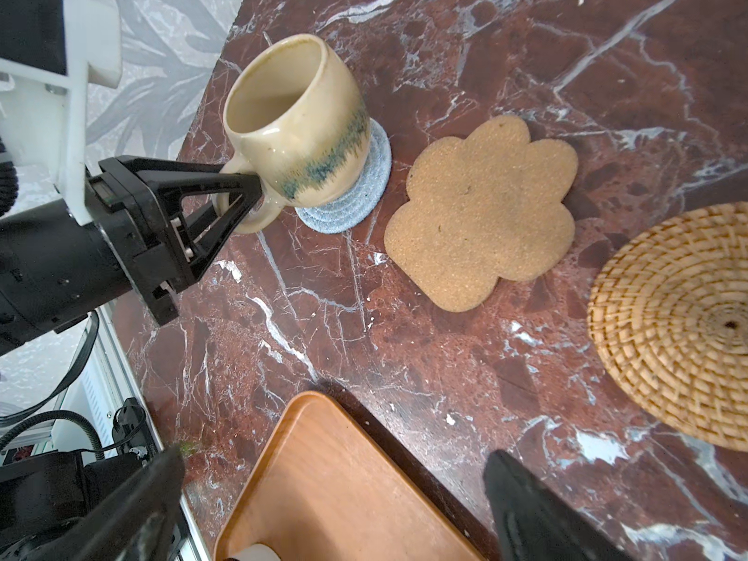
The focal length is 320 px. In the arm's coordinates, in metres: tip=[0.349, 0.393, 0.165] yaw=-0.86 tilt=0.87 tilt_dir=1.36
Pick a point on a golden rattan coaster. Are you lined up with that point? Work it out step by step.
Golden rattan coaster: pixel (688, 312)
Going straight down, the gripper lands at: (455, 397)
Error right in the picture ≈ 0.116 m
Error up in the picture ≈ 0.047 m
Picture right, in the arm's axes = (cos(yaw), sin(yaw)) = (cos(-0.86), sin(-0.86)) = (0.652, -0.758)
Picture up, in the arm's axes = (-sin(yaw), cos(yaw)) = (0.758, 0.652)
Move = error right × picture right + error up × picture up = 0.116 × (0.652, -0.758) + 0.047 × (0.758, 0.652) = (0.111, -0.057) m
Goal = tip + move = (0.349, 0.393) + (0.111, -0.057) = (0.460, 0.336) m
Distance to move = √(0.111² + (-0.057)²) = 0.125 m
Lined up (within 0.02 m)? 0.125 ≥ 0.02, so no
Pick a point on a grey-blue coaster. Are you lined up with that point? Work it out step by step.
Grey-blue coaster: pixel (339, 215)
Going straight down, the gripper lands at: (455, 397)
Error right in the picture ≈ -0.085 m
Error up in the picture ≈ 0.138 m
Picture right, in the arm's axes = (cos(yaw), sin(yaw)) = (cos(-0.86), sin(-0.86)) = (0.652, -0.758)
Picture up, in the arm's axes = (-sin(yaw), cos(yaw)) = (0.758, 0.652)
Move = error right × picture right + error up × picture up = -0.085 × (0.652, -0.758) + 0.138 × (0.758, 0.652) = (0.049, 0.154) m
Goal = tip + move = (0.349, 0.393) + (0.049, 0.154) = (0.398, 0.547) m
Distance to move = √(0.049² + 0.154²) = 0.162 m
Lined up (within 0.02 m)? 0.162 ≥ 0.02, so no
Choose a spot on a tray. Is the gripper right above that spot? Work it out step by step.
Tray: pixel (329, 503)
Going straight down, the gripper lands at: (455, 397)
Error right in the picture ≈ -0.103 m
Error up in the picture ≈ -0.086 m
Picture right, in the arm's axes = (cos(yaw), sin(yaw)) = (cos(-0.86), sin(-0.86)) = (0.652, -0.758)
Picture up, in the arm's axes = (-sin(yaw), cos(yaw)) = (0.758, 0.652)
Move = error right × picture right + error up × picture up = -0.103 × (0.652, -0.758) + (-0.086) × (0.758, 0.652) = (-0.132, 0.022) m
Goal = tip + move = (0.349, 0.393) + (-0.132, 0.022) = (0.217, 0.415) m
Distance to move = √((-0.132)² + 0.022²) = 0.134 m
Lined up (within 0.02 m)? 0.134 ≥ 0.02, so no
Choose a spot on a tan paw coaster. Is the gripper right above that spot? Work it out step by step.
Tan paw coaster: pixel (482, 225)
Going straight down, the gripper lands at: (455, 397)
Error right in the picture ≈ 0.028 m
Error up in the picture ≈ 0.106 m
Picture right, in the arm's axes = (cos(yaw), sin(yaw)) = (cos(-0.86), sin(-0.86)) = (0.652, -0.758)
Picture up, in the arm's axes = (-sin(yaw), cos(yaw)) = (0.758, 0.652)
Move = error right × picture right + error up × picture up = 0.028 × (0.652, -0.758) + 0.106 × (0.758, 0.652) = (0.099, 0.048) m
Goal = tip + move = (0.349, 0.393) + (0.099, 0.048) = (0.448, 0.441) m
Distance to move = √(0.099² + 0.048²) = 0.110 m
Lined up (within 0.02 m)? 0.110 ≥ 0.02, so no
